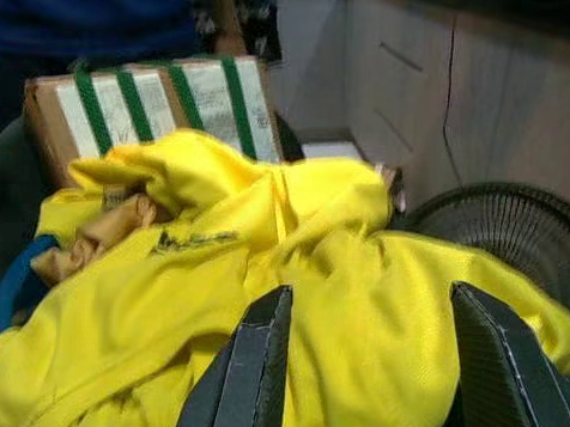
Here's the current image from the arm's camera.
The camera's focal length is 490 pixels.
The depth offset of point [569, 146] relative to point [356, 213] is 38.4 centimetres.
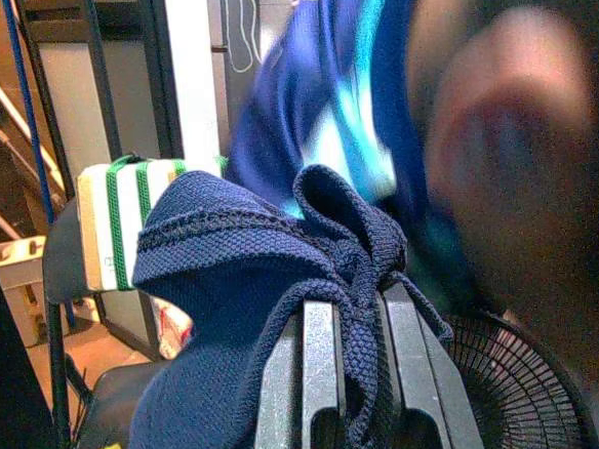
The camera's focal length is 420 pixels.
The depth offset of point [103, 69] relative to point [530, 419] is 37.3 centimetres.
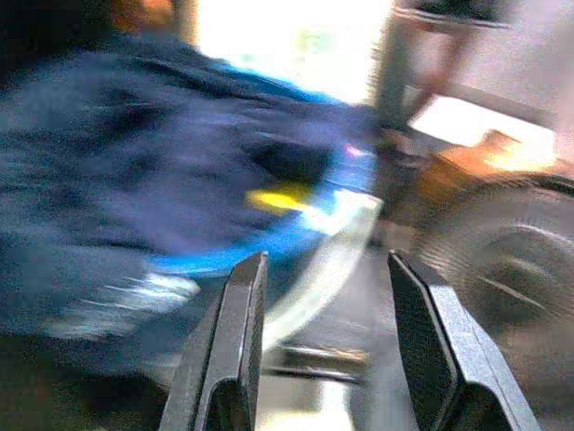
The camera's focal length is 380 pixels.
The depth offset of point [206, 217] relative to point [521, 399] is 22.9 centimetres.
